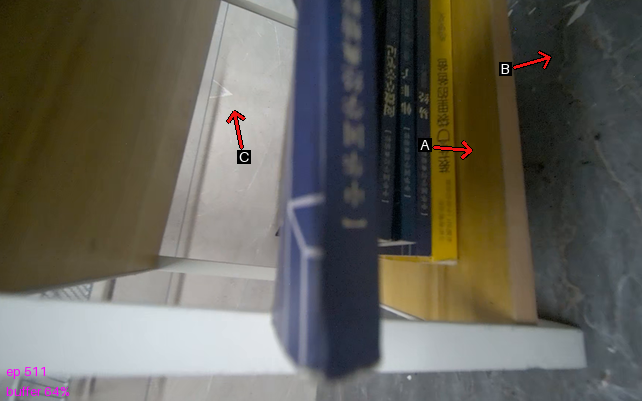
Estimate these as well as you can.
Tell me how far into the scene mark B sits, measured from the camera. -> 11.3cm
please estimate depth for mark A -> 10.9cm
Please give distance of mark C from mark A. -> 38.8cm
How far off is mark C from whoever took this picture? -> 41.6cm
